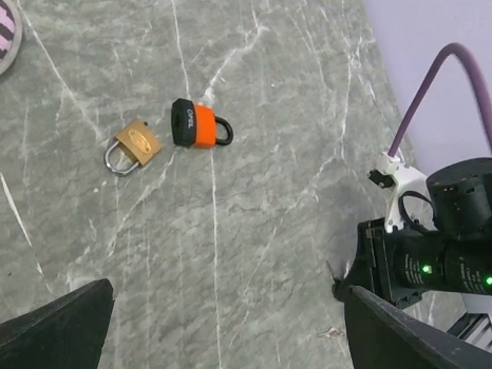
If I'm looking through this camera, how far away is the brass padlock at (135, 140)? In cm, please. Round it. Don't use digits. thirty-nine centimetres
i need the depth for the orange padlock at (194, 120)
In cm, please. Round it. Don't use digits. forty-two centimetres
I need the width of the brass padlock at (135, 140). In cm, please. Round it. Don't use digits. four centimetres
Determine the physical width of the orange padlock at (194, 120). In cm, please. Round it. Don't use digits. four centimetres
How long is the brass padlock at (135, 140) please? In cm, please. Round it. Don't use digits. five centimetres
